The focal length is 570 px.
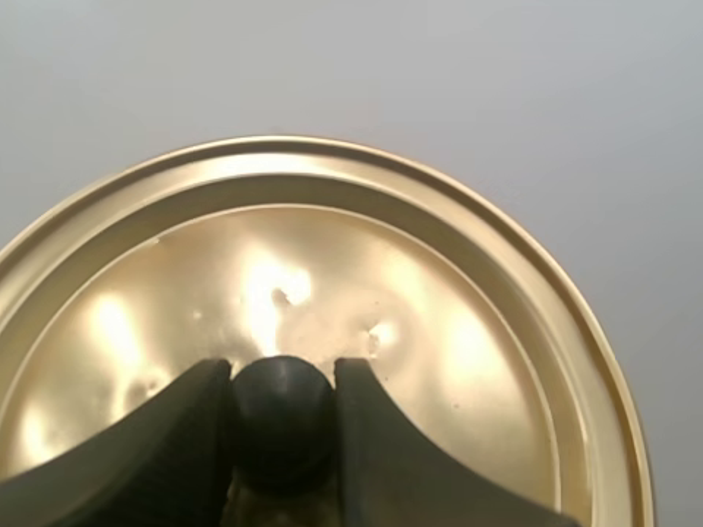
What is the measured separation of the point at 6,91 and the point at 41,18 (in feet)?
0.211

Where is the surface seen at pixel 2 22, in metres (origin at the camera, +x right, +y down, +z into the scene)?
(-0.263, -0.182, 0.415)

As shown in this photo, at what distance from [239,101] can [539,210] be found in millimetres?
221

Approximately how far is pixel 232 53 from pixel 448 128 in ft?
0.543

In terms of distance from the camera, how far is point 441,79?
400 millimetres

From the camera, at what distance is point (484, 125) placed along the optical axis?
394 mm

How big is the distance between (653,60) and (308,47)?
9.77 inches

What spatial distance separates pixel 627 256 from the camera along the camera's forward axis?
391 mm

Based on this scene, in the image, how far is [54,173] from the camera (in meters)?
0.384

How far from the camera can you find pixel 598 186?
38.9cm

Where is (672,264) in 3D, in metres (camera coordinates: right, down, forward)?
(0.221, 0.000, 0.392)

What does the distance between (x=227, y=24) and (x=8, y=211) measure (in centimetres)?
20.2

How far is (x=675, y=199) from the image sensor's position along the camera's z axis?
0.391 meters

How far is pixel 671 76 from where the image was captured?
1.310ft

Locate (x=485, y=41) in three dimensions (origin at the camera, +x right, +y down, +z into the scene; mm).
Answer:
(97, -161, 406)

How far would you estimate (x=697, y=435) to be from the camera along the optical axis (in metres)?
0.396

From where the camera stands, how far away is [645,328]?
0.390m

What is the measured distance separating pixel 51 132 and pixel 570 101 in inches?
14.37
